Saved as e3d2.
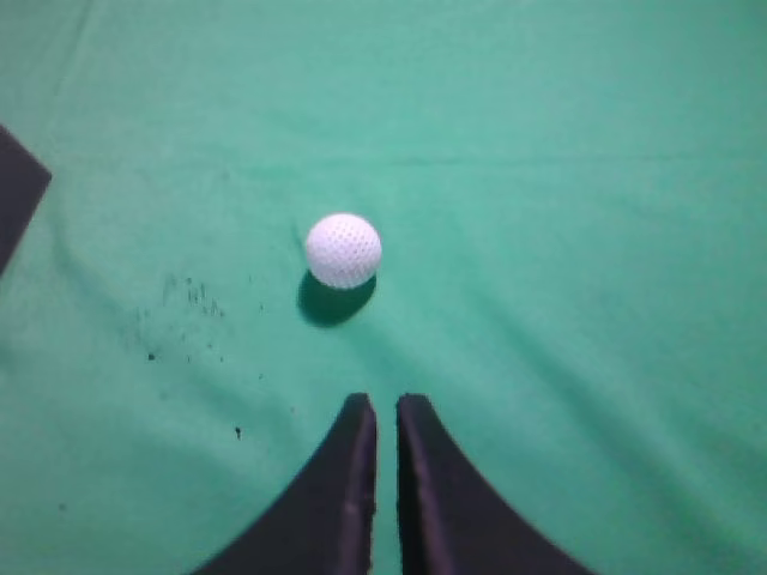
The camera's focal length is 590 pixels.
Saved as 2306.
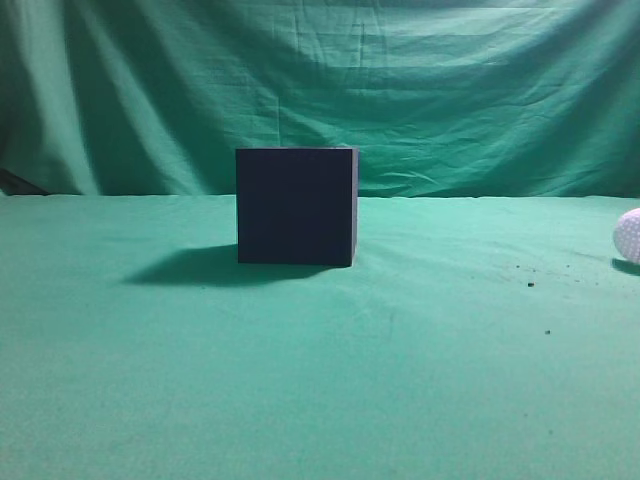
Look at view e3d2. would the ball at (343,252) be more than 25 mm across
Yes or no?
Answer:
yes
